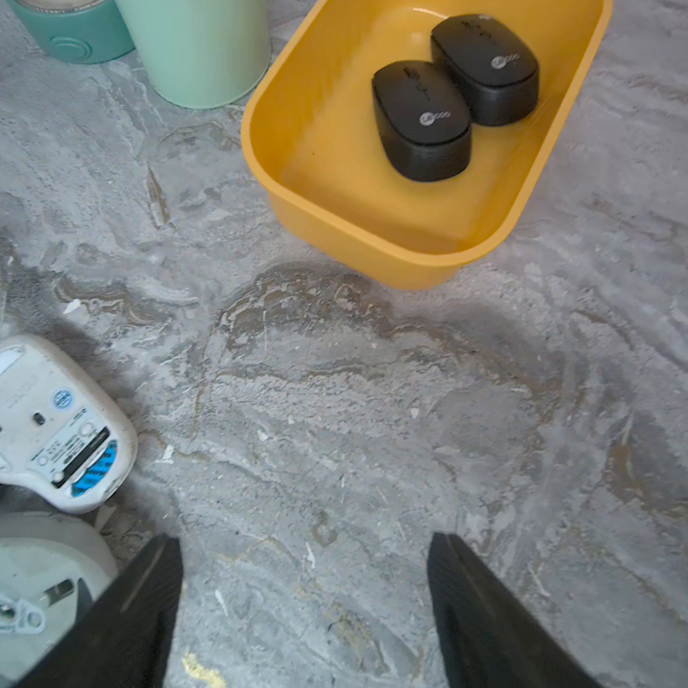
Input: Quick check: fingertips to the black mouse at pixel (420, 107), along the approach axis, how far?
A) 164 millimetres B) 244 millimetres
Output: B
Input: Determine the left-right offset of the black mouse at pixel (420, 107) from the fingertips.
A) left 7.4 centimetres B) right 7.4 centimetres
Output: B
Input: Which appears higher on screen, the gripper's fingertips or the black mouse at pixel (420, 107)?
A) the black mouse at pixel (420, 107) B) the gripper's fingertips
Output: A
